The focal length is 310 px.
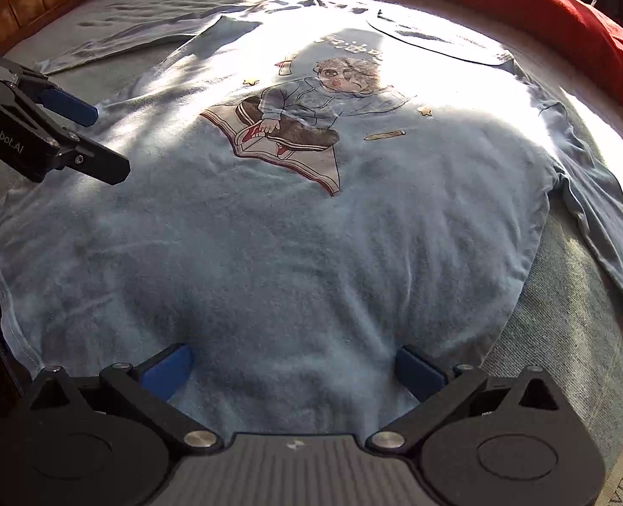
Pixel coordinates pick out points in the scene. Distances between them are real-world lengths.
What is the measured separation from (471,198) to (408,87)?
117mm

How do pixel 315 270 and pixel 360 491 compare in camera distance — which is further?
pixel 315 270

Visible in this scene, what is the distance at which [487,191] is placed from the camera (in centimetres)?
18.1

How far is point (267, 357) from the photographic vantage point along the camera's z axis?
13.8cm

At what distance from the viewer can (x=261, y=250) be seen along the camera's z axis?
0.16 meters

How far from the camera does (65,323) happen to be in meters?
0.14

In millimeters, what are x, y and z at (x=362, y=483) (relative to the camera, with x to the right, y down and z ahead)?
(9, 39, 43)

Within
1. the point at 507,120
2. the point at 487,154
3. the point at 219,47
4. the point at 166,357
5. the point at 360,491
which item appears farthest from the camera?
the point at 219,47

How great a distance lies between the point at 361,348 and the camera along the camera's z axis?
0.460 ft

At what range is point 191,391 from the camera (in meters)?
0.13

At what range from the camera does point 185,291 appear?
15.1 cm

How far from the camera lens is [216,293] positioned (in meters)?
0.15

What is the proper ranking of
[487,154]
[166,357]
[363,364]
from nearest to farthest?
[166,357]
[363,364]
[487,154]

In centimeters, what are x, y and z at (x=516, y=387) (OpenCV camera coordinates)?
(5.7, 3.6, 6.9)

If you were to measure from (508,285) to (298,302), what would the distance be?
11.6 cm

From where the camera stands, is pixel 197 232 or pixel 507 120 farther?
pixel 507 120

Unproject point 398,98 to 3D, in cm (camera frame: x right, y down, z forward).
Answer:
(6.8, -12.0, 22.1)

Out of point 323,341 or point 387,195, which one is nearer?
point 323,341

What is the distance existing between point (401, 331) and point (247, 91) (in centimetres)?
20.6

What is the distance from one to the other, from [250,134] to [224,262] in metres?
0.10

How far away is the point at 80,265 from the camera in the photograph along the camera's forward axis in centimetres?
15.9

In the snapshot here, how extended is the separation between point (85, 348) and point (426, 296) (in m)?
0.18
